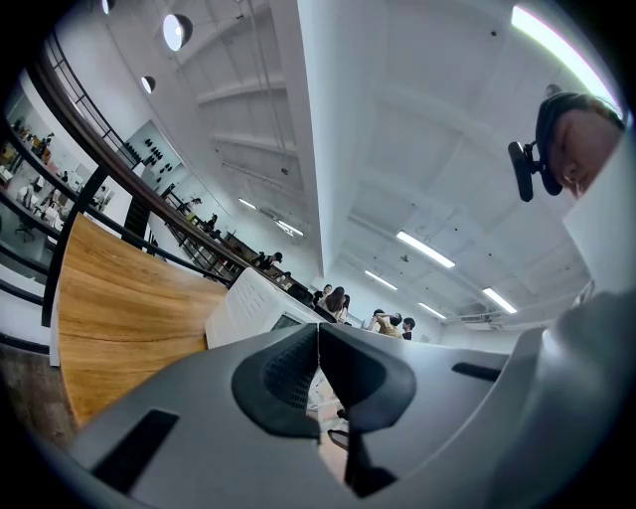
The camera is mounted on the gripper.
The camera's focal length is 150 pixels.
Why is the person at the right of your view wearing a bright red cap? The headwear on the person at the right is dark, not bright red.
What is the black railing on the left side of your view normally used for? Keeping people from falling
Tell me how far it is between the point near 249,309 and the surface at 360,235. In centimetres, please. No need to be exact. It's about 429 centimetres.
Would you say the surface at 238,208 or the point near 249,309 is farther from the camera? The surface at 238,208, it's more distant.
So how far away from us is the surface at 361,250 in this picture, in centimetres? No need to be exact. Estimated at 495 centimetres.
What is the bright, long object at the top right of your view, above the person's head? It is a lit linear ceiling light.
